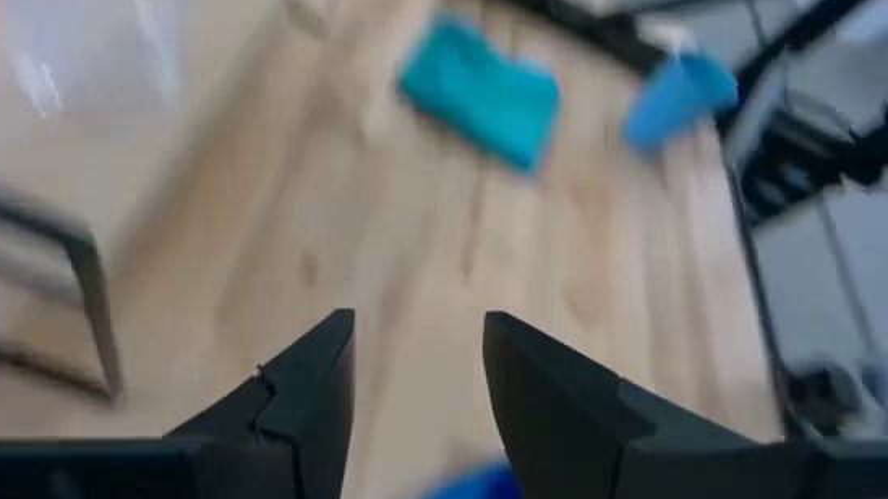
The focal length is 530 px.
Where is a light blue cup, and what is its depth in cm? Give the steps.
Position in the image: (691, 86)
Edge pixels: (657, 69), (690, 127)
Size in the image = √((690 − 657)² + (127 − 69)²) = 67 px
Actual size ≈ 7.3 cm
Depth = focal length × actual size ÷ size in the image = 530 × 7.3 ÷ 67 = 57.7 cm
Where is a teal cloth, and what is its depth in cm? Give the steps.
Position in the image: (490, 94)
Edge pixels: (417, 50), (551, 132)
Size in the image = √((551 − 417)² + (132 − 50)²) = 157 px
Actual size ≈ 16.4 cm
Depth = focal length × actual size ÷ size in the image = 530 × 16.4 ÷ 157 = 55.4 cm
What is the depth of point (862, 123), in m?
0.756
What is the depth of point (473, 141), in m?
0.520
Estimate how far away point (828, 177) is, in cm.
74.7
